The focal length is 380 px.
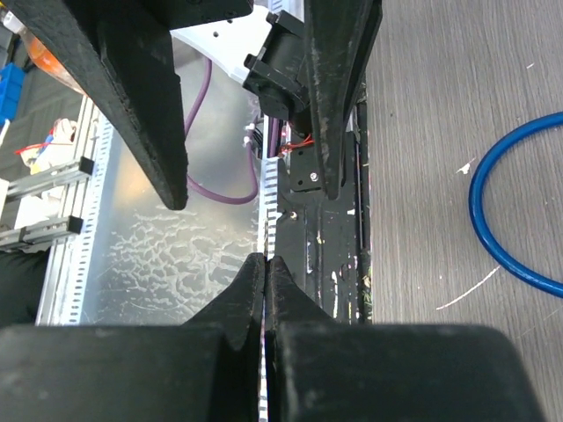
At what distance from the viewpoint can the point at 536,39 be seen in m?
0.393

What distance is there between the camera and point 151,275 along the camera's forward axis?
551 millimetres

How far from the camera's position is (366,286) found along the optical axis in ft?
1.324

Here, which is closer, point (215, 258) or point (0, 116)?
point (215, 258)

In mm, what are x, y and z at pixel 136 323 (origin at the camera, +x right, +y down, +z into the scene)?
(-209, 162, 539)

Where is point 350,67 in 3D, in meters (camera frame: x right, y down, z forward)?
(0.020, -0.042, 0.112)

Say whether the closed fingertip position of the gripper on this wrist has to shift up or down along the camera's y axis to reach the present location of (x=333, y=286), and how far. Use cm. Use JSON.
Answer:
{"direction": "down", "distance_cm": 6.3}

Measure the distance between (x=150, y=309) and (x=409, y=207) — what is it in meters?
0.373

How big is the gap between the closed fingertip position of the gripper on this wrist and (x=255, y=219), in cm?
34.4

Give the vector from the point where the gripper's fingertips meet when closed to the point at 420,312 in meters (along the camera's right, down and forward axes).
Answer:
(0.141, 0.079, 0.221)

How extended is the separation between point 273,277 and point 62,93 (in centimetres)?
305.8

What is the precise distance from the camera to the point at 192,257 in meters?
0.524

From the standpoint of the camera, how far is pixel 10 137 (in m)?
2.861

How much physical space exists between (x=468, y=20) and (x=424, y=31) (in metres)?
0.047

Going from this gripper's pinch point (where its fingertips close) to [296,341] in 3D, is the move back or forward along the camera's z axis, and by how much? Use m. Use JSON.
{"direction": "back", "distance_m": 0.112}

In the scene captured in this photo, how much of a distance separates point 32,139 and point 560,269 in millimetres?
3123

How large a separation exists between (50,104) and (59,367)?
3182 mm

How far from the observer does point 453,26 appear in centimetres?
44.2

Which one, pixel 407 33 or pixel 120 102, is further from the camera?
pixel 407 33

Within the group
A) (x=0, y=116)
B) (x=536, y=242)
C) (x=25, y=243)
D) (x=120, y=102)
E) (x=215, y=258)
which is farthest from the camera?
(x=0, y=116)

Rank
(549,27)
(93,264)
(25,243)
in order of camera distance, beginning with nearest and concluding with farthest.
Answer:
(549,27) < (93,264) < (25,243)

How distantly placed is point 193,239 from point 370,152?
267 mm

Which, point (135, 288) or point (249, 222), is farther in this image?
point (135, 288)

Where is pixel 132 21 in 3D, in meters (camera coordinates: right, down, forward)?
(-0.051, -0.065, 0.129)

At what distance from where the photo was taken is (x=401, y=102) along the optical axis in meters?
0.446

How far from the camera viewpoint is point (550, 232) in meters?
0.339

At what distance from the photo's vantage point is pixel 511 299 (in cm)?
33.8
